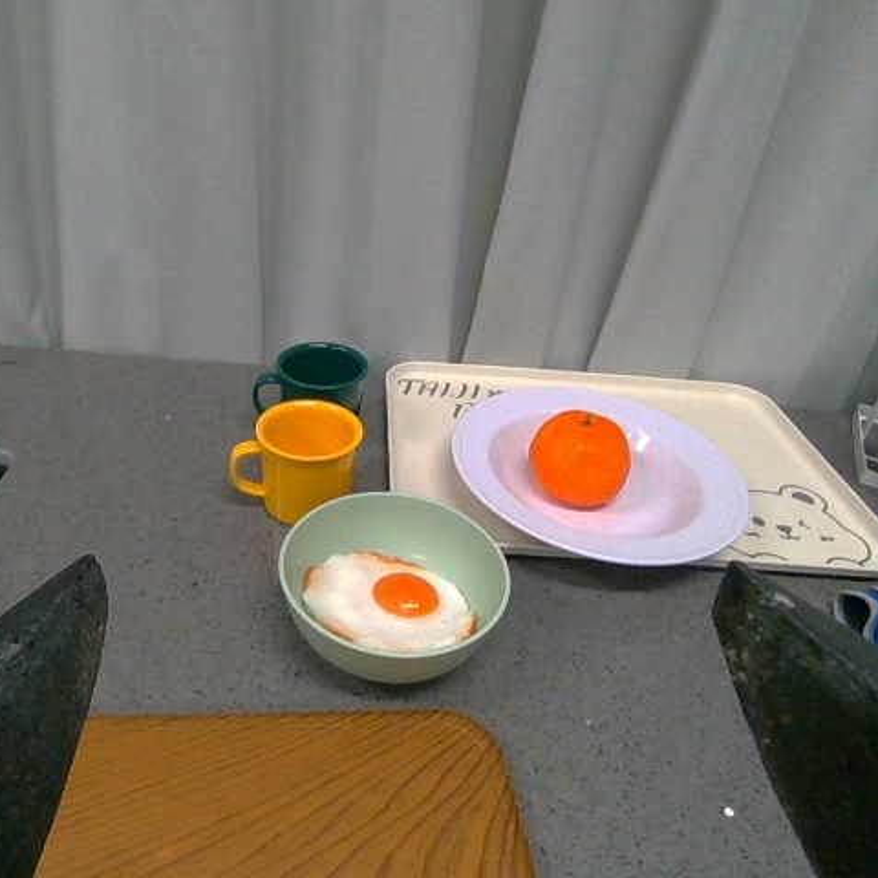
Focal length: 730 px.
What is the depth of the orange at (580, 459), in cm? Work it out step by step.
Real span: about 7.3 cm
Opposite edges: (529, 459), (630, 459)
Apparent span = 630 - 529 = 101 px
Depth = focal length * real span / apparent span = 730 * 7.3 / 101 = 52.8 cm
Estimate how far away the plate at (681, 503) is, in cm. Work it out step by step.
Real span: about 22.6 cm
Opposite edges: (456, 428), (744, 524)
Apparent span = sqrt((744 - 456)^2 + (524 - 428)^2) = 304 px
Depth = focal length * real span / apparent span = 730 * 22.6 / 304 = 54.3 cm
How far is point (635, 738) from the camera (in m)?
0.399
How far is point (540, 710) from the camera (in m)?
0.411
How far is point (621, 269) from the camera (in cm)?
68.0
